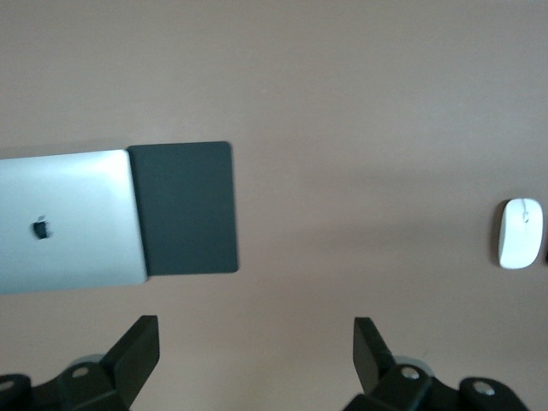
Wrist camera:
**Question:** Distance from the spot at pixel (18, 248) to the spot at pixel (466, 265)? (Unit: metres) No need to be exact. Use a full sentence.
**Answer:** The distance of the spot at pixel (466, 265) from the spot at pixel (18, 248) is about 0.71 metres.

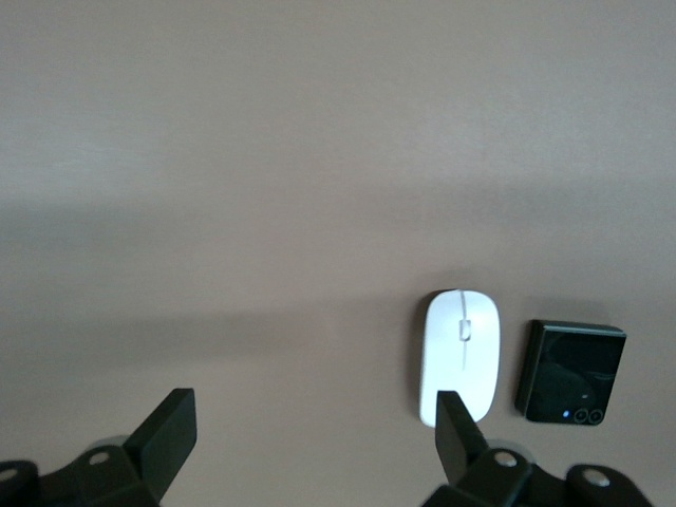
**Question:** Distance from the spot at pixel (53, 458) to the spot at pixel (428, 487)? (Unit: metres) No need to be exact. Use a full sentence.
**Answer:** The distance of the spot at pixel (428, 487) from the spot at pixel (53, 458) is about 0.30 metres.

